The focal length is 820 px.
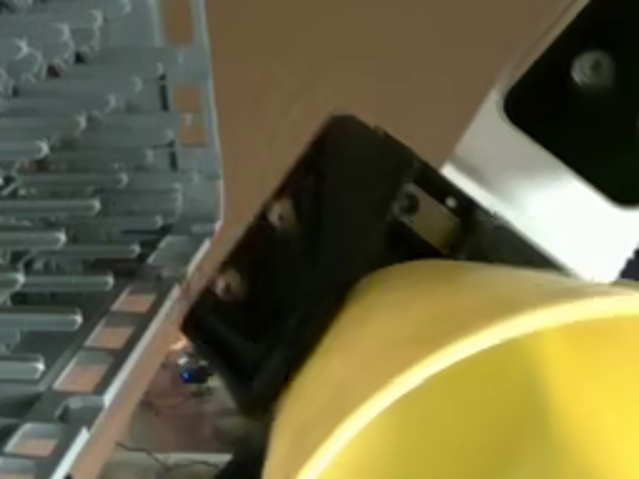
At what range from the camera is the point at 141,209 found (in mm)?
653

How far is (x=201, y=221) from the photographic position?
2.244ft

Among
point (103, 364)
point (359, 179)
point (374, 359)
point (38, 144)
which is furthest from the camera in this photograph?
point (103, 364)

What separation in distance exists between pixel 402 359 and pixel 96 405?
0.42m

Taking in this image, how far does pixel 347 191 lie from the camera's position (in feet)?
0.58

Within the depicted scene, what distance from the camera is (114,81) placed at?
558mm

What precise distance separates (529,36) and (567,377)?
733mm

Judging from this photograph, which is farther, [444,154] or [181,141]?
[444,154]

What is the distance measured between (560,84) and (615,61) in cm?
1.2

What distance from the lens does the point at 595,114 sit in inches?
7.16

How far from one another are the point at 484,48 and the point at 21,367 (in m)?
0.58

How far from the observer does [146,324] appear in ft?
1.80

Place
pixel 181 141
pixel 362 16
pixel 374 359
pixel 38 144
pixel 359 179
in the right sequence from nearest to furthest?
pixel 374 359 → pixel 359 179 → pixel 38 144 → pixel 181 141 → pixel 362 16

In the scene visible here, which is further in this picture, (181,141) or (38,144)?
(181,141)

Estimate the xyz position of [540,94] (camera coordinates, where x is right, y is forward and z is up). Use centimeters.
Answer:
(4.8, 18.4, 3.2)

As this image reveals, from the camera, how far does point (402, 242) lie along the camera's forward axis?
18.6cm

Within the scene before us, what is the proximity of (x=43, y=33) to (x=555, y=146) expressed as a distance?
1.503 feet

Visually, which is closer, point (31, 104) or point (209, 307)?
point (209, 307)

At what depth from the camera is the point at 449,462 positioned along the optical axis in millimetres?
150

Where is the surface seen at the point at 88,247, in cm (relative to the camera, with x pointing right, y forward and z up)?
(-16.4, 56.6, -0.5)

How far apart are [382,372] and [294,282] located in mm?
89

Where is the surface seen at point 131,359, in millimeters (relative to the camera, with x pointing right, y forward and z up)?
(-122, 517, -78)

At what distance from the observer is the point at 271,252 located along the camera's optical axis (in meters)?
0.18
